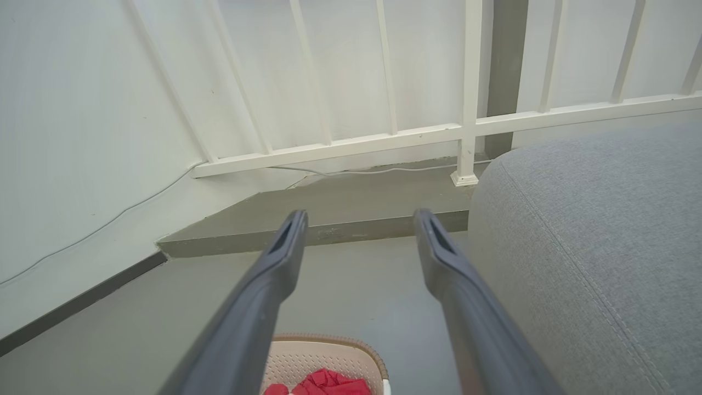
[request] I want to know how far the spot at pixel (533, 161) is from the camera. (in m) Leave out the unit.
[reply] 0.378
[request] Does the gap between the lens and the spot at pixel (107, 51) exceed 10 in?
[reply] Yes.
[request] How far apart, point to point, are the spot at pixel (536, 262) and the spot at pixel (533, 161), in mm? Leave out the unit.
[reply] 163
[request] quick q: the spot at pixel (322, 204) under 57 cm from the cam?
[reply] No.
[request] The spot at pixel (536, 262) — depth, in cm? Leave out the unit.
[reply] 28.7
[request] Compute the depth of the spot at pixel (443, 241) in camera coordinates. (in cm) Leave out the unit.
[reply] 9.1
